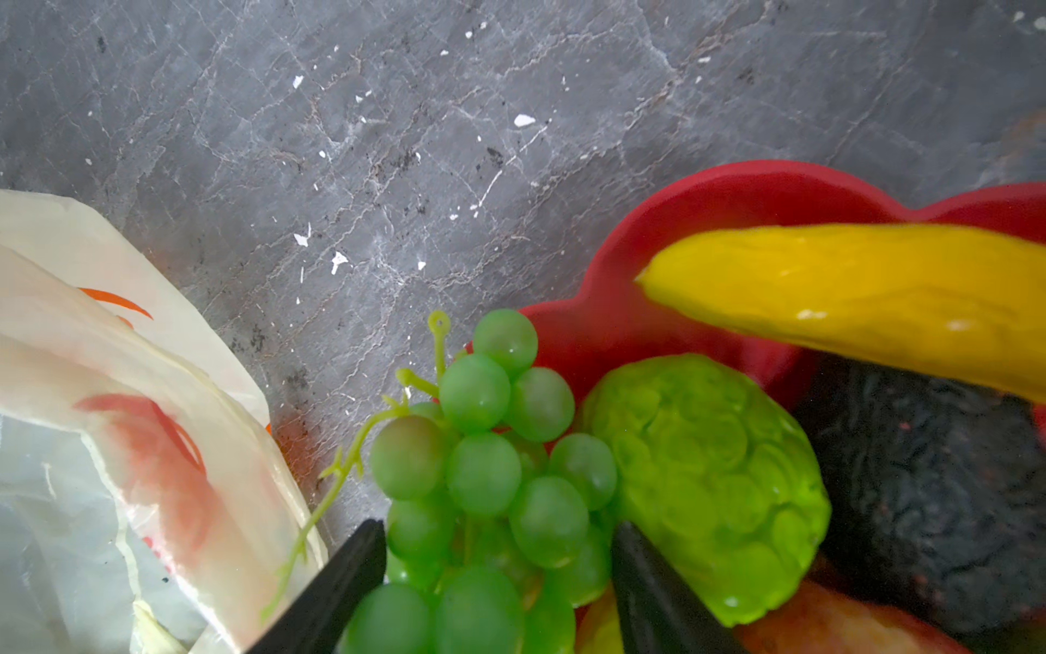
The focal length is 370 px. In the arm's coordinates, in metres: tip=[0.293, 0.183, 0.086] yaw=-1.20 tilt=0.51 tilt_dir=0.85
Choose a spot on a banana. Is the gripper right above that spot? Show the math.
Banana: pixel (849, 295)
Going straight down, the gripper lands at: (538, 439)
Error right in the image ~ 0.070 m
Error up in the image ~ 0.056 m
Image right, in the arm's axes = (cos(yaw), sin(yaw)) = (cos(-1.20), sin(-1.20)) = (0.362, -0.932)
Image up, in the arm's axes = (-sin(yaw), cos(yaw)) = (0.932, 0.362)
Move = error right * image right + error up * image up = 0.070 * (0.362, -0.932) + 0.056 * (0.932, 0.362) = (0.078, -0.045) m
New position = tip + move = (0.293, 0.183) + (0.078, -0.045) = (0.371, 0.138) m
Distance to move = sqrt(0.078**2 + (-0.045)**2) = 0.090 m
Lined up (within 0.02 m)? 0.090 >= 0.02, so no
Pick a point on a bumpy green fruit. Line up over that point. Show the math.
Bumpy green fruit: pixel (707, 481)
Going straight down, the gripper lands at: (538, 439)
Error right in the image ~ 0.054 m
Error up in the image ~ 0.014 m (measured in the arm's xy plane; from this camera angle, the point appears below the landing spot)
Image right, in the arm's axes = (cos(yaw), sin(yaw)) = (cos(-1.20), sin(-1.20)) = (0.362, -0.932)
Image up, in the arm's axes = (-sin(yaw), cos(yaw)) = (0.932, 0.362)
Move = error right * image right + error up * image up = 0.054 * (0.362, -0.932) + 0.014 * (0.932, 0.362) = (0.033, -0.045) m
New position = tip + move = (0.293, 0.183) + (0.033, -0.045) = (0.326, 0.138) m
Distance to move = sqrt(0.033**2 + (-0.045)**2) = 0.056 m
Lined up to begin with (within 0.02 m)? 0.056 >= 0.02, so no
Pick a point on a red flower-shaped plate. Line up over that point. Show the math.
Red flower-shaped plate: pixel (736, 192)
Going straight down, the gripper lands at: (538, 439)
Error right in the image ~ 0.065 m
Error up in the image ~ 0.086 m
Image right, in the arm's axes = (cos(yaw), sin(yaw)) = (cos(-1.20), sin(-1.20)) = (0.362, -0.932)
Image up, in the arm's axes = (-sin(yaw), cos(yaw)) = (0.932, 0.362)
Move = error right * image right + error up * image up = 0.065 * (0.362, -0.932) + 0.086 * (0.932, 0.362) = (0.104, -0.029) m
New position = tip + move = (0.293, 0.183) + (0.104, -0.029) = (0.397, 0.154) m
Distance to move = sqrt(0.104**2 + (-0.029)**2) = 0.108 m
Lined up to begin with (within 0.02 m)? 0.108 >= 0.02, so no
